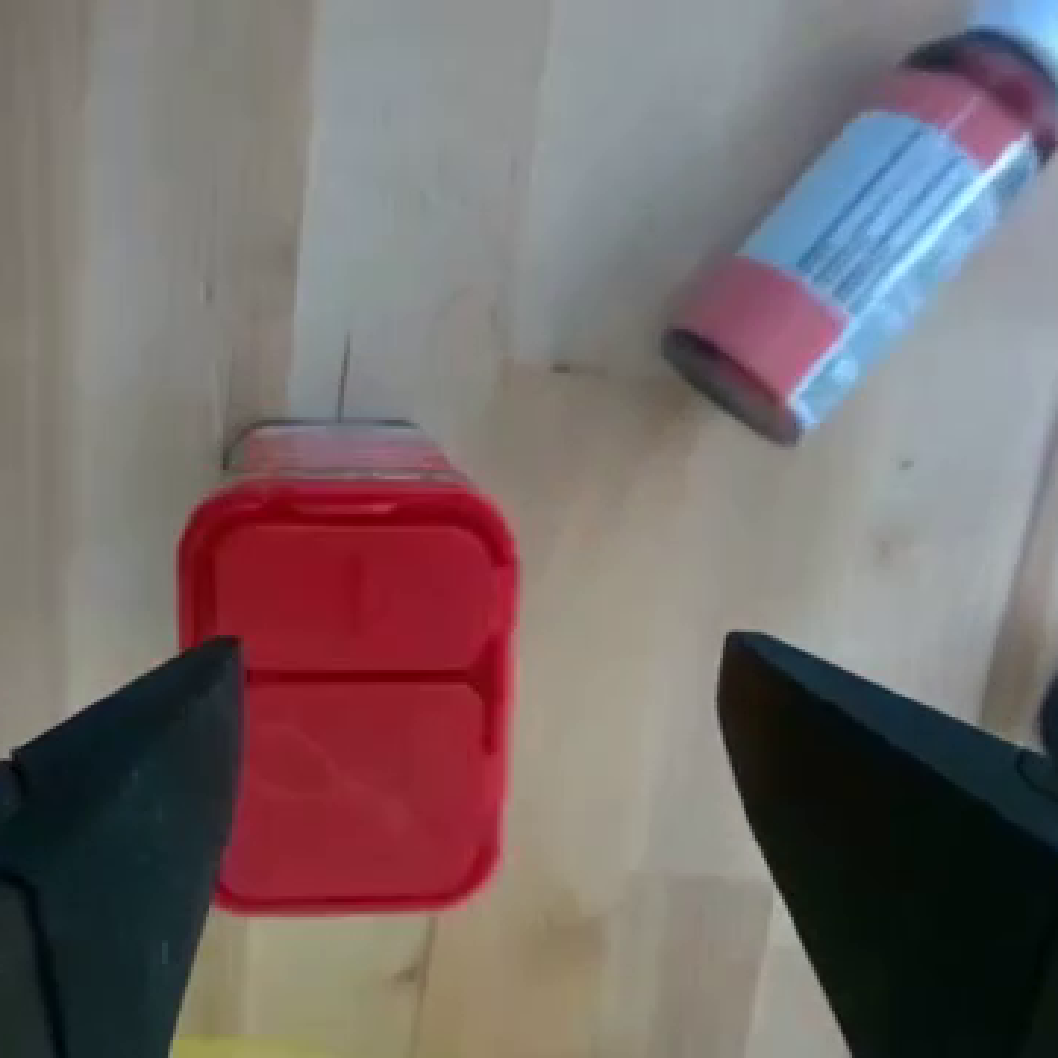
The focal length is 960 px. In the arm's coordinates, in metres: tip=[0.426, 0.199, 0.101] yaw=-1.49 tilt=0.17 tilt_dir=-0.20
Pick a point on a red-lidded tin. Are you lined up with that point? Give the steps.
Red-lidded tin: pixel (345, 548)
Spot straight below the gripper: (482, 620)
Error right in the image ~ -0.019 m
Error up in the image ~ 0.011 m
Image right, in the arm's axes = (cos(yaw), sin(yaw)) = (cos(-1.49), sin(-1.49)) = (0.081, -0.997)
Image up, in the arm's axes = (-sin(yaw), cos(yaw)) = (0.997, 0.081)
Move = error right * image right + error up * image up = -0.019 * (0.081, -0.997) + 0.011 * (0.997, 0.081) = (0.009, 0.020) m
Goal = tip + move = (0.426, 0.199) + (0.009, 0.020) = (0.435, 0.219) m
Length of the move = sqrt(0.009**2 + 0.020**2) = 0.022 m
Lined up (within 0.02 m)? 0.022 >= 0.02, so no
